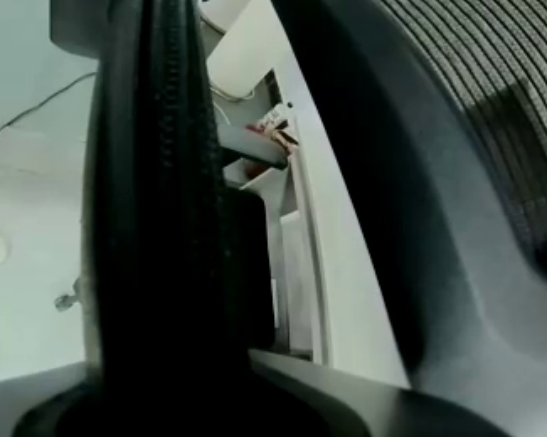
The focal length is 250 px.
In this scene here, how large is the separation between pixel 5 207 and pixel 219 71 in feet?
3.72

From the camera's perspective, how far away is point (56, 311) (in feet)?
2.12

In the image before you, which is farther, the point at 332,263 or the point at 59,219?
the point at 59,219

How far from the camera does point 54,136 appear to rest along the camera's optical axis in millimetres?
587

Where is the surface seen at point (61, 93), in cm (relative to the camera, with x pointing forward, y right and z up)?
(62.1, -69.1, 45.7)

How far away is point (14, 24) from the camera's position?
0.51 metres

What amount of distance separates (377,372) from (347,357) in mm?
163

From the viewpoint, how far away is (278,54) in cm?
111.0

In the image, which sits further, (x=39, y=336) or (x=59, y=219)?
(x=59, y=219)

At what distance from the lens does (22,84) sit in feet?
1.70

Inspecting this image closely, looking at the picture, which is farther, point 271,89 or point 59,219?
point 271,89

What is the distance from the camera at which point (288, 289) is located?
1059 millimetres

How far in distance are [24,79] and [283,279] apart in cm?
125.8

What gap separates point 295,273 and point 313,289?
428mm

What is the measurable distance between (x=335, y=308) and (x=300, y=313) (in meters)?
0.44

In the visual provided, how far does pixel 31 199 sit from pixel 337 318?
1.11 metres

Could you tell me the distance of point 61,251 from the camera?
719 mm

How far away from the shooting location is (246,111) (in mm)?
1280

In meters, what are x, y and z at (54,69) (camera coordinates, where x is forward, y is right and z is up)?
(0.614, -0.736, 0.567)

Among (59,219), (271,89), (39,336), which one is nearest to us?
(39,336)

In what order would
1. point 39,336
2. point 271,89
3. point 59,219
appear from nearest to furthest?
point 39,336, point 59,219, point 271,89

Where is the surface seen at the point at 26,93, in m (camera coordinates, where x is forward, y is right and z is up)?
(0.526, -0.768, 0.442)

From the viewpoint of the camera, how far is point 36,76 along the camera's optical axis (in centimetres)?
55.7
